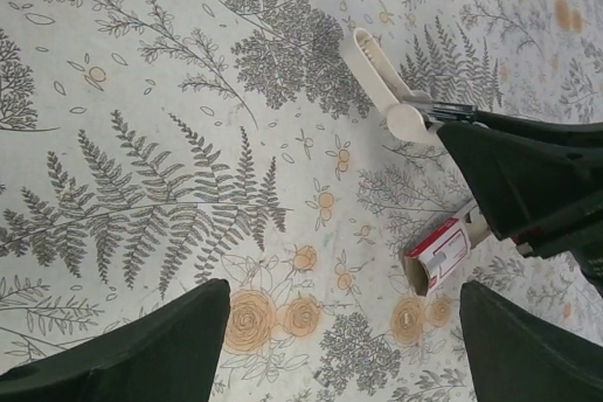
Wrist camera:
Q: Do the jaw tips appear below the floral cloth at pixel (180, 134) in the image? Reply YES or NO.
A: YES
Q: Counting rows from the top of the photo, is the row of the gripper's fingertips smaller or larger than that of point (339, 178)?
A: larger
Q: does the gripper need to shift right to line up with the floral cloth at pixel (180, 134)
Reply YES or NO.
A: NO
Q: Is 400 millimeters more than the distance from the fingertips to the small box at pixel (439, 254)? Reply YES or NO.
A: YES
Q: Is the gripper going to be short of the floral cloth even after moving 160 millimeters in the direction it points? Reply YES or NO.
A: NO
